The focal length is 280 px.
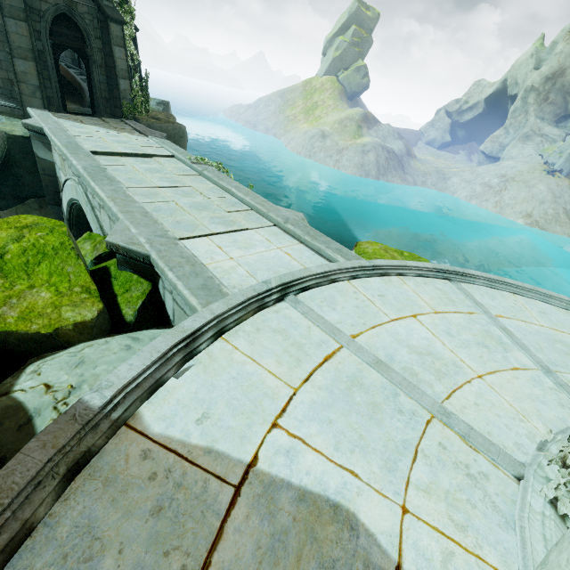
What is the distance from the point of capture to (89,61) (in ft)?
41.7

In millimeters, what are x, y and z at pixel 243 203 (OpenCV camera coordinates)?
(-1227, -2415, 8445)

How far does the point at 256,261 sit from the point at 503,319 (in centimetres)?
537

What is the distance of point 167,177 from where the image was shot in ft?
29.2

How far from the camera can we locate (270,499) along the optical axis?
98.9 inches

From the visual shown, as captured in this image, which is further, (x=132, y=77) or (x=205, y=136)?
(x=205, y=136)

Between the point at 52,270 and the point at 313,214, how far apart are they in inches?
1350

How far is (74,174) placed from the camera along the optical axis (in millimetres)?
8578

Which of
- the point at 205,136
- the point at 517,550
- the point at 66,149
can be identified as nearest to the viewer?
the point at 517,550

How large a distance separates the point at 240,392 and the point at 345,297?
2.88 m

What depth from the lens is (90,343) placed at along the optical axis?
4.22 metres

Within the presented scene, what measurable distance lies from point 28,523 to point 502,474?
174 inches

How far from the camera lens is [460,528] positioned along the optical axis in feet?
8.67

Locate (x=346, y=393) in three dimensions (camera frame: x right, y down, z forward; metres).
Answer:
(0.77, 1.37, 3.62)

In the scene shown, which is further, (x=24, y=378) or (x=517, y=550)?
(x=24, y=378)

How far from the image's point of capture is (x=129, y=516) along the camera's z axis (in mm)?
2223

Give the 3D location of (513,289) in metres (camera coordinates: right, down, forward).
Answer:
(5.81, 0.12, 7.24)

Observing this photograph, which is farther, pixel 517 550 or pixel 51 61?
pixel 51 61

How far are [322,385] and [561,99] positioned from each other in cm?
7067

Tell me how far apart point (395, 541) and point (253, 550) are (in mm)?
1233

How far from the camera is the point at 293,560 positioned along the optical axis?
2.21 meters

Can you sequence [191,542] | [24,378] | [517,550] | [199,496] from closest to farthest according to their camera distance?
[191,542] < [199,496] < [517,550] < [24,378]

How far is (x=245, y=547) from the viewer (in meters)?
2.22
